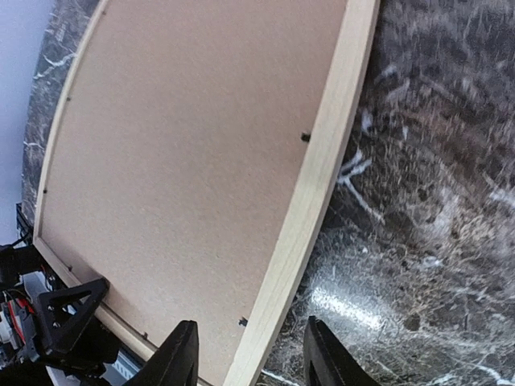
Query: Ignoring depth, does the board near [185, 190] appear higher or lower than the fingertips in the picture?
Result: Higher
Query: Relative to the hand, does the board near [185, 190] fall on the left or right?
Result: Left
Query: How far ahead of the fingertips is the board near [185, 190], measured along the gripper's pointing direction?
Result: About 152 millimeters
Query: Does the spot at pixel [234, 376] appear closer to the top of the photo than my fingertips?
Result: No
